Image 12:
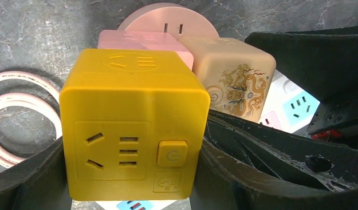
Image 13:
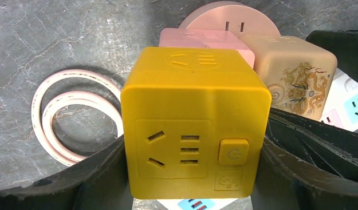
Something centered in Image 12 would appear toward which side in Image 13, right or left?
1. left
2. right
2.

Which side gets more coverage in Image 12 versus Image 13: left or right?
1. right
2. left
1.

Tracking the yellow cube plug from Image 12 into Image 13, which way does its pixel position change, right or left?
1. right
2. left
1.

